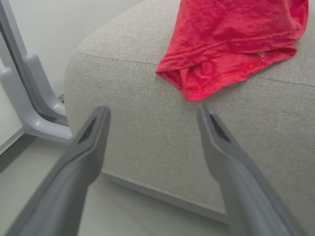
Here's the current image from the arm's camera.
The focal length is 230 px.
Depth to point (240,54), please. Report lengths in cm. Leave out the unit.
25.0
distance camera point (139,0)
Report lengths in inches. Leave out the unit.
39.9
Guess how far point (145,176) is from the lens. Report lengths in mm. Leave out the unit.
380
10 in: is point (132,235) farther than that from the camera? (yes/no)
Yes.
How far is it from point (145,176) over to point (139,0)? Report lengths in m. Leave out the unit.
0.904
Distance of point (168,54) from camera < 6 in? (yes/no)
No.
